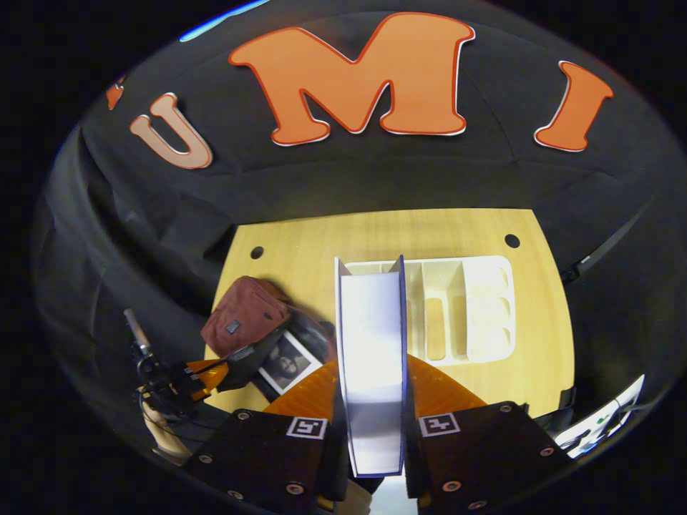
Find the real distance, not the image one, between the surface at [424, 182] and the surface at [309, 415]. A rough figure will do. Tell me briefly. Answer: ~23 in
I want to know how far the surface at [457, 258] is from the camera. A rough figure will do. Tell me briefly. Answer: Estimated at 16 in.
Say how far the surface at [527, 209] is from the surface at [231, 224]. A rough figure will do. Tell me briefly. Answer: Roughly 44 in in a straight line.
Please compute the straight-line distance between the surface at [252, 116] and the surface at [457, 258]. A rough figure will do. Tell me briefly. Answer: About 20 in, straight-line.
From where this photo was taken, how far away is the surface at [252, 116]? A rough figure will do. Tell me briefly. Answer: About 13 in.
